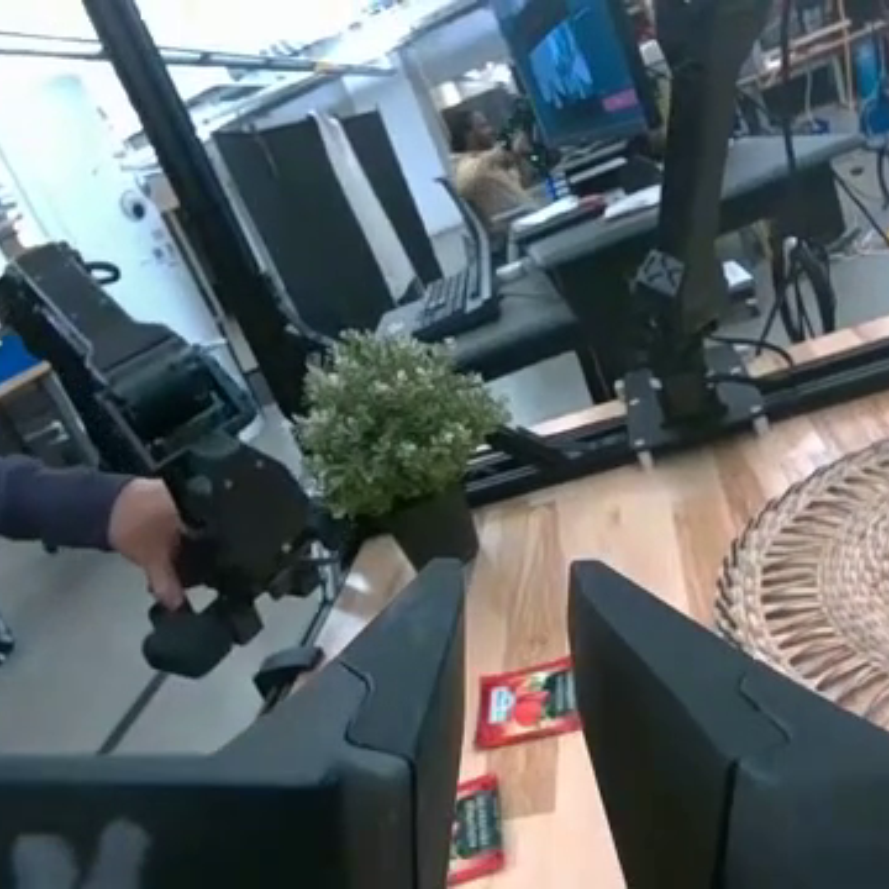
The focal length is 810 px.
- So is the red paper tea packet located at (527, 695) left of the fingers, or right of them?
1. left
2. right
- 2. right
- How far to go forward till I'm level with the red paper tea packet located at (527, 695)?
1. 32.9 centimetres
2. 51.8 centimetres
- 1. 32.9 centimetres
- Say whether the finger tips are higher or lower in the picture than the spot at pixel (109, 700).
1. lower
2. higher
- 2. higher
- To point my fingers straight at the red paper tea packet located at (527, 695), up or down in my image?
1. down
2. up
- 1. down
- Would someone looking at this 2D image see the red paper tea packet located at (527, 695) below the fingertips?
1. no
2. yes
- 2. yes
